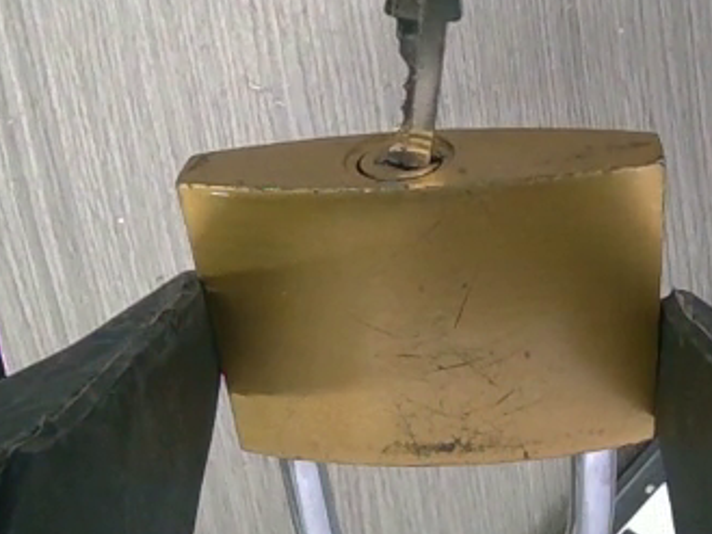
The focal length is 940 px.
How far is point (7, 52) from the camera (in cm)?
33.9
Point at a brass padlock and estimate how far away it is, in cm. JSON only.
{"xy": [429, 297], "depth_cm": 13.1}
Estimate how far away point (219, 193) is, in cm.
13.0
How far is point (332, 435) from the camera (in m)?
0.144
